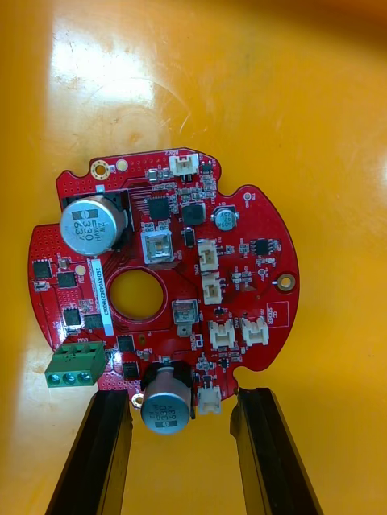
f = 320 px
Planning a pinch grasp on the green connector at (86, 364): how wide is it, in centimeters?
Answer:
1.9 cm
